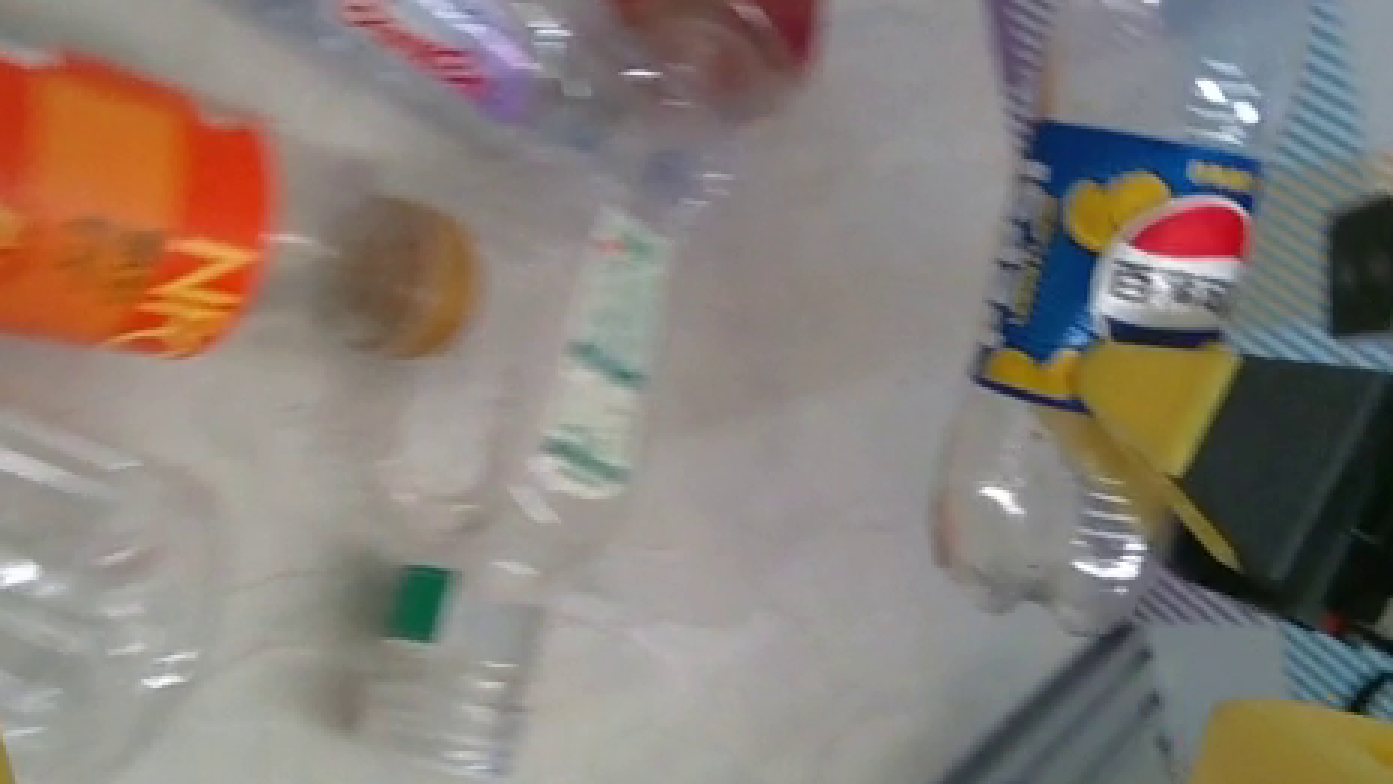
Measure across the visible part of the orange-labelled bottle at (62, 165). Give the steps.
Actual size ≈ 5.3 cm
Edge pixels: (35, 335), (80, 56)
Size in pixels = √((80 − 35)² + (335 − 56)²) = 283 px
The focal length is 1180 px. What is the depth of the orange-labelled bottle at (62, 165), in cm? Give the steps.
Depth = focal length × actual size ÷ size in pixels = 1180 × 5.3 ÷ 283 = 22.1 cm
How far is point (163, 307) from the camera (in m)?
0.232
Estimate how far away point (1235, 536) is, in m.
0.292
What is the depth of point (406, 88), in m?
0.318
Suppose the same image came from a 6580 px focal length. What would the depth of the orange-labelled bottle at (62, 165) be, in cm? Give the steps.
Depth = focal length × actual size ÷ size in pixels = 6580 × 5.3 ÷ 283 = 123.2 cm
